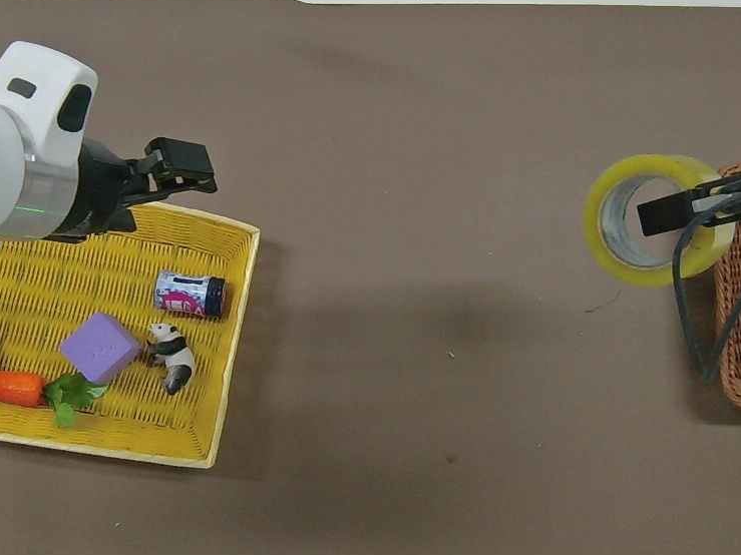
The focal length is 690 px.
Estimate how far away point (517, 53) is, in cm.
92.9
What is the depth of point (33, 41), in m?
0.92
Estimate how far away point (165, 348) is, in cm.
82.2
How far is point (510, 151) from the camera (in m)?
0.90
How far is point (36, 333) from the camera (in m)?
0.85
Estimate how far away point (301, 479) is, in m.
0.85
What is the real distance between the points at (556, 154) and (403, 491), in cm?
47.4
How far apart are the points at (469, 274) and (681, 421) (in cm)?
31.8
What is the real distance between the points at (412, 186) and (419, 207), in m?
0.03
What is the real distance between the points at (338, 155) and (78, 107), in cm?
48.5
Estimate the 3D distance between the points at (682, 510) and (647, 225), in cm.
47.3
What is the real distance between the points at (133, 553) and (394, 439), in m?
0.34
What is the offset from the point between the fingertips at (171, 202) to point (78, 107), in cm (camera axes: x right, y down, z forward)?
-1.6, -4.5, -19.0
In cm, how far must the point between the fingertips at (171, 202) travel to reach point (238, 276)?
20.7
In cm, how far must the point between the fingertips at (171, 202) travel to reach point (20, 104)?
20.8
